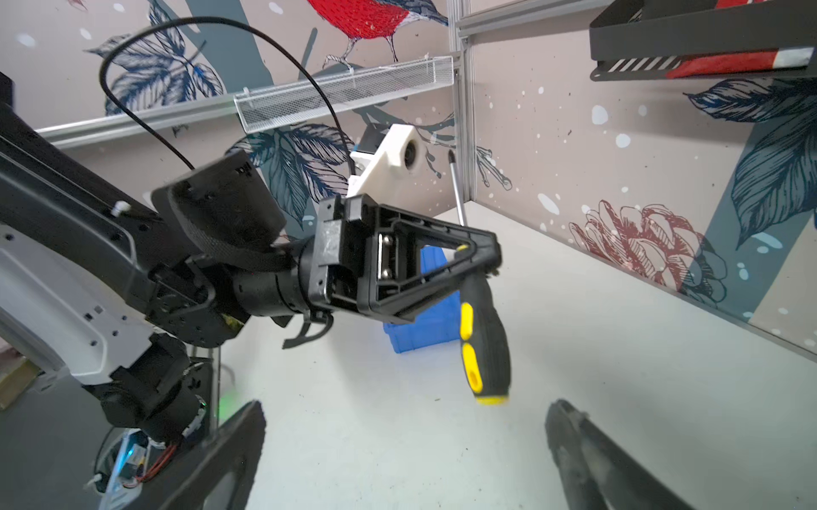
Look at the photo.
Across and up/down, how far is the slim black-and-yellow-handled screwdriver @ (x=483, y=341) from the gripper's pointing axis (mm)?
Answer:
right 42mm / down 20mm
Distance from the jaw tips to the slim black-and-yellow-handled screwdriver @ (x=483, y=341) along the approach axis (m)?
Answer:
roughly 0.053m
